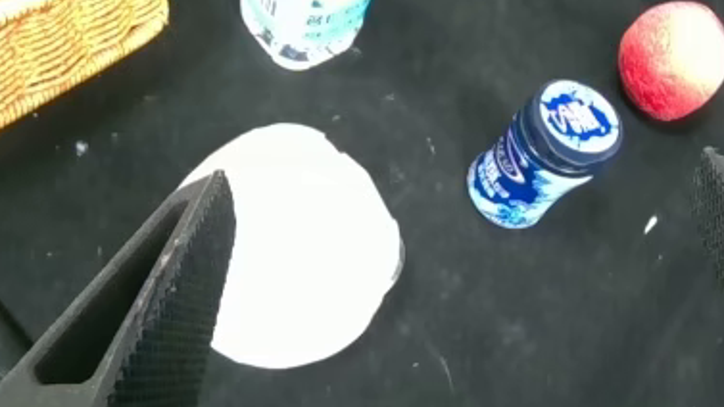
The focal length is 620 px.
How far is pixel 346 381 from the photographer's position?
0.914 ft

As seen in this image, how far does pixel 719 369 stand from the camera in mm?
334

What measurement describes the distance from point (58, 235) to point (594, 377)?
263mm

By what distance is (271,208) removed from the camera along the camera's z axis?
0.910 feet

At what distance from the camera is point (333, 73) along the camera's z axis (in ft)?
1.15

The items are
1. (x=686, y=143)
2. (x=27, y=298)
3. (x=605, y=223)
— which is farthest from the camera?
(x=686, y=143)

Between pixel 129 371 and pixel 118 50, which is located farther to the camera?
pixel 118 50

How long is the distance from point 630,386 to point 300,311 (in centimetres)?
18.0

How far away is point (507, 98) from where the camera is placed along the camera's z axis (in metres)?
0.38

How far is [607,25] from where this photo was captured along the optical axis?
1.422ft

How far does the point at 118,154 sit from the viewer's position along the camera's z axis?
296 mm

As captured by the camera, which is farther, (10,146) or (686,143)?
(686,143)

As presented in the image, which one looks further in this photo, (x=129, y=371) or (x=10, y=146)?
(x=10, y=146)

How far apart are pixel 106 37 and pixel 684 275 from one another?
341 millimetres

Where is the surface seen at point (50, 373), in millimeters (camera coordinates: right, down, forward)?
(-38, 21, 78)

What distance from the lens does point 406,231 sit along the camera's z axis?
320 millimetres

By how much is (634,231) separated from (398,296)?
16.0 cm

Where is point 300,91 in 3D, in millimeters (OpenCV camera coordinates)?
(-32, -61, 339)

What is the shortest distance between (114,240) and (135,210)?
0.66 inches

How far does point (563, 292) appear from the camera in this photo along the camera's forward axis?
32.9 centimetres

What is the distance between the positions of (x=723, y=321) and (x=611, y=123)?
159 millimetres

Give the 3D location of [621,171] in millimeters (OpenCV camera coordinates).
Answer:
(164, -20, 378)

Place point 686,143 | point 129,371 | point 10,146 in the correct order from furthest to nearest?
point 686,143 → point 10,146 → point 129,371
